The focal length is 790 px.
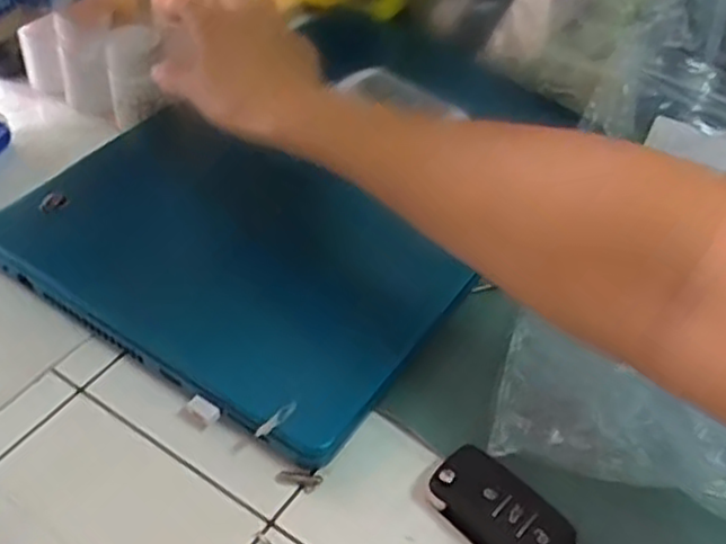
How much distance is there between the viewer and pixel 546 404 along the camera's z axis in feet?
1.242

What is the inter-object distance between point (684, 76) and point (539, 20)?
0.338ft

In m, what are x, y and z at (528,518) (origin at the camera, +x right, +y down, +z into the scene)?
(0.070, 0.105, 0.333)

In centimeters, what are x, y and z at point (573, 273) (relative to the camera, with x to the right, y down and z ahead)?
(7.9, 0.0, 29.4)

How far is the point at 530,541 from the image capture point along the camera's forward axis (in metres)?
0.330

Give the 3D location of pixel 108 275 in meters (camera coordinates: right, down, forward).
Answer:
(-0.134, 0.002, 0.416)

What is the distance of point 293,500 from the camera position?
353 millimetres

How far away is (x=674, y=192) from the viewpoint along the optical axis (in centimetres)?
27.1

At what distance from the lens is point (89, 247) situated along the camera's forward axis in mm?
429

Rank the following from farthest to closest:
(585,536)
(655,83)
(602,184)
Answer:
1. (655,83)
2. (585,536)
3. (602,184)

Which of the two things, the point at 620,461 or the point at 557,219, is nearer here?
the point at 557,219

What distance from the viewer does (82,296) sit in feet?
1.318

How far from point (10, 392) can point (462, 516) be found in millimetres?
225

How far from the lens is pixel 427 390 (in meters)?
0.394

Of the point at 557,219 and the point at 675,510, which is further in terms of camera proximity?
the point at 675,510

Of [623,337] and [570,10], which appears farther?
[570,10]

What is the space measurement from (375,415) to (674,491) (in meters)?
0.140

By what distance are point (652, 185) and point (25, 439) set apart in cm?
29.7

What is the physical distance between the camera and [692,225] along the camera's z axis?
0.264m

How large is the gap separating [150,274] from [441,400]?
0.552 feet

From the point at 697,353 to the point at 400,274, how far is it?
19.3 centimetres

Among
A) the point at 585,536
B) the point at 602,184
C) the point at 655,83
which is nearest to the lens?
the point at 602,184

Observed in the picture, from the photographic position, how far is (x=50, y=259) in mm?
414
